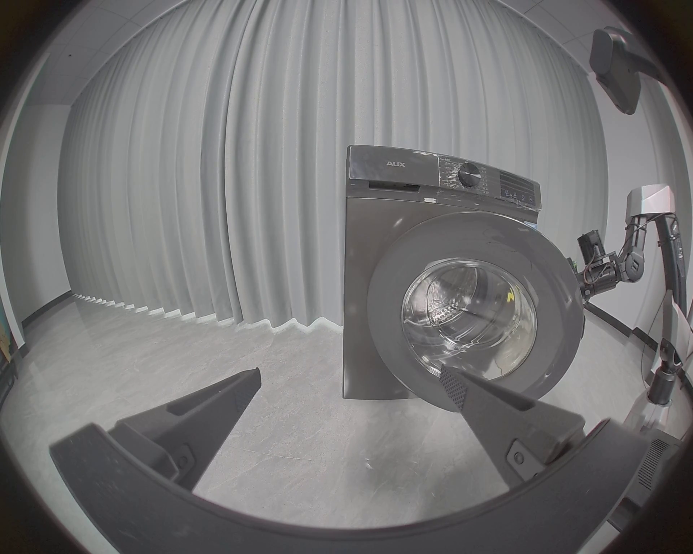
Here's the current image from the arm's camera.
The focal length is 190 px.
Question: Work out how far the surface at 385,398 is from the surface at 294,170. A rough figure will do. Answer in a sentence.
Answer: Going straight from the surface at 385,398 to the surface at 294,170 covers 108 cm.

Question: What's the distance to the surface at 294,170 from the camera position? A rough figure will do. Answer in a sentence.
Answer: Along the camera's viewing axis, the surface at 294,170 is 83 cm out.

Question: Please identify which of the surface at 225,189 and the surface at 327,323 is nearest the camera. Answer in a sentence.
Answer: Of the surface at 225,189 and the surface at 327,323, the shallower in depth is the surface at 225,189.

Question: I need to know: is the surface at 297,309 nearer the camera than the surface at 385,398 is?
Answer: No

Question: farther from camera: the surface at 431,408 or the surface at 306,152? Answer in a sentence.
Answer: Checking the surface at 431,408 against the surface at 306,152, the farther from the camera turns out to be the surface at 306,152.

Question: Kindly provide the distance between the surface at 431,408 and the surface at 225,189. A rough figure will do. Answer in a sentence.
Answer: The 3D distance between the surface at 431,408 and the surface at 225,189 comes to 138 cm.

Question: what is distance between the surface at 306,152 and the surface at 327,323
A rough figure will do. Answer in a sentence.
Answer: From the surface at 306,152 to the surface at 327,323 it is 97 cm.

